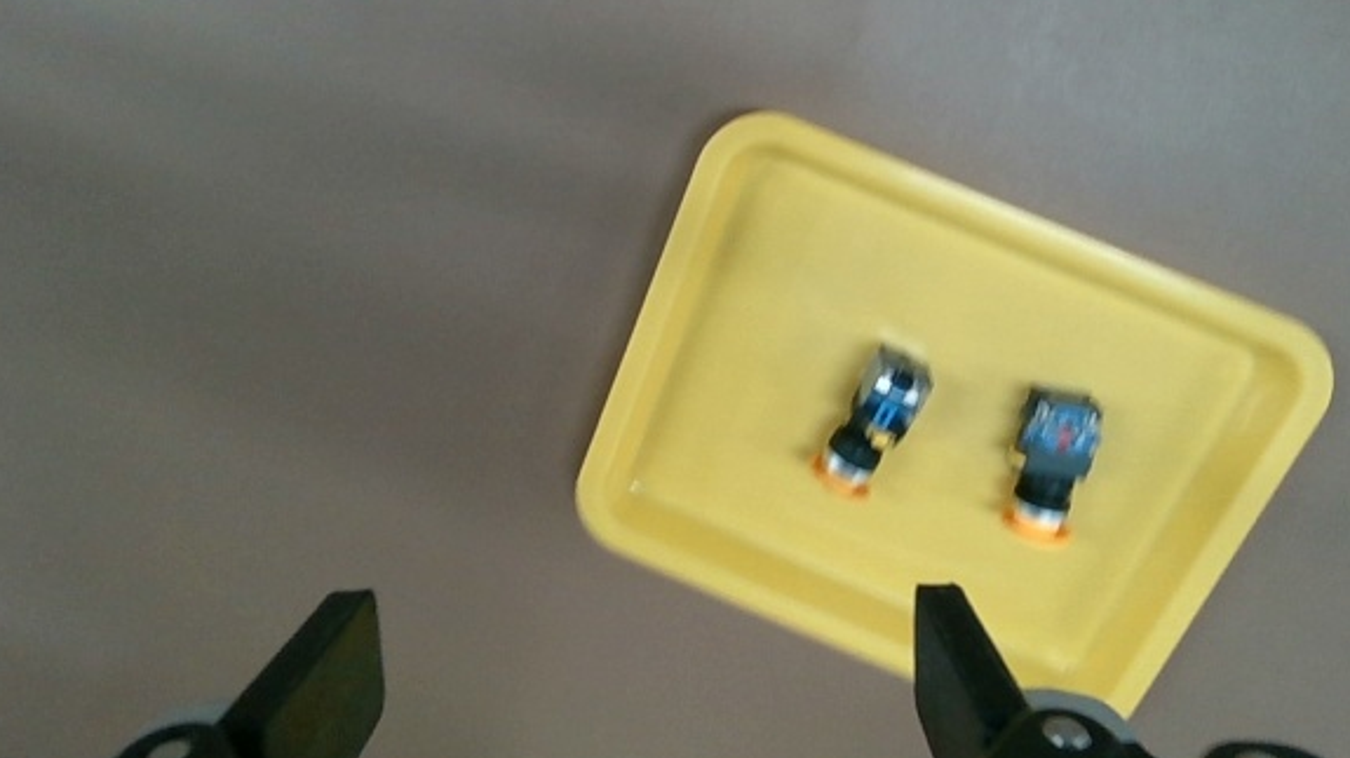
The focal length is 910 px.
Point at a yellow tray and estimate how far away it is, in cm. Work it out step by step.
Position in the image: (820, 249)
Endpoints: (642, 312), (1234, 552)
Size in the image = sqrt((1234 - 642)^2 + (552 - 312)^2) = 639 px
Actual size ≈ 33.1 cm
Distance from the camera = focal length * actual size / size in the image = 910 * 33.1 / 639 = 47.1 cm
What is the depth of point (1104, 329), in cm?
47.5
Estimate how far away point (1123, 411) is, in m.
0.484
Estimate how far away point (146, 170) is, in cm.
53.9
